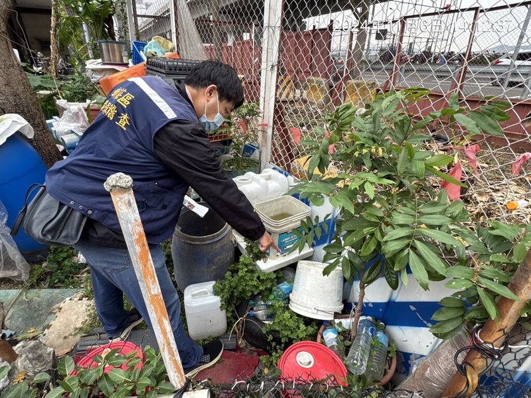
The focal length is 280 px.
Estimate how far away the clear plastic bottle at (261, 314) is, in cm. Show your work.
Edge pixels: (249, 309), (271, 317)
Actual span ~ 19.0 cm
Span in pixels = sqrt((271 - 249)**2 + (317 - 309)**2) = 23 px
Distance from the camera = focal length * actual span / span in pixels = 280 * 19.0 / 23 = 231.3 cm
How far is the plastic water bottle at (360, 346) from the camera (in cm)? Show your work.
Edge pixels: (368, 317), (353, 374)
Actual span ~ 38.1 cm
Span in pixels = sqrt((368 - 353)**2 + (374 - 317)**2) = 59 px
Distance from the camera = focal length * actual span / span in pixels = 280 * 38.1 / 59 = 180.8 cm
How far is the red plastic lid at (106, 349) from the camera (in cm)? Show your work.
Edge pixels: (76, 363), (144, 355)
Actual span ~ 29.7 cm
Span in pixels = sqrt((144 - 76)**2 + (363 - 355)**2) = 68 px
Distance from the camera = focal length * actual span / span in pixels = 280 * 29.7 / 68 = 122.3 cm
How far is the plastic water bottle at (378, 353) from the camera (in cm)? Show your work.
Edge pixels: (383, 331), (372, 381)
Actual span ~ 32.9 cm
Span in pixels = sqrt((383 - 372)**2 + (381 - 331)**2) = 51 px
Distance from the camera = focal length * actual span / span in pixels = 280 * 32.9 / 51 = 180.6 cm
